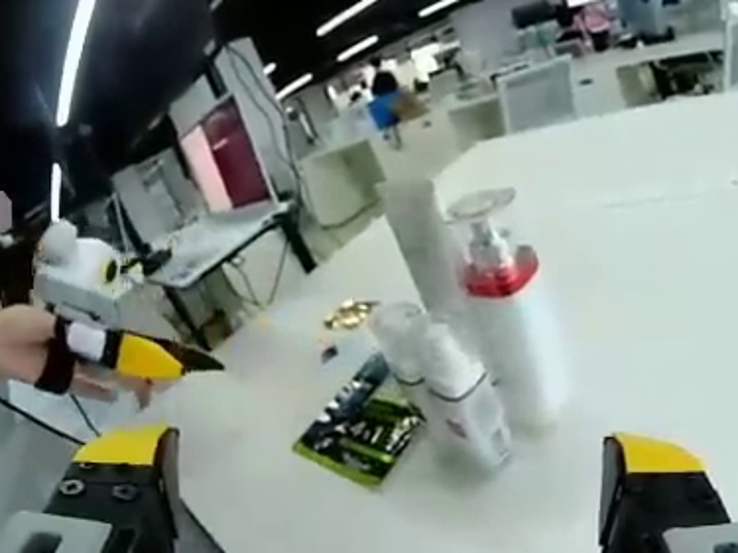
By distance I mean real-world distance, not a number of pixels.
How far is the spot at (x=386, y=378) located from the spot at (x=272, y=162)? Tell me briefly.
Close to 51.3 centimeters.
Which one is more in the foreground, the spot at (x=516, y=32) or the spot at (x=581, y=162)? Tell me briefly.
The spot at (x=581, y=162) is closer to the camera.
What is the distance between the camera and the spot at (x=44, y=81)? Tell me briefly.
It's about 250.9 centimeters away.
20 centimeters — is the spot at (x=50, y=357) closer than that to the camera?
No.
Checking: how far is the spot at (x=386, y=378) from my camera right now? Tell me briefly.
38.7 centimeters from the camera.
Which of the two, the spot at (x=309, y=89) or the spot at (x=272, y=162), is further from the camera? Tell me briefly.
The spot at (x=309, y=89) is farther.
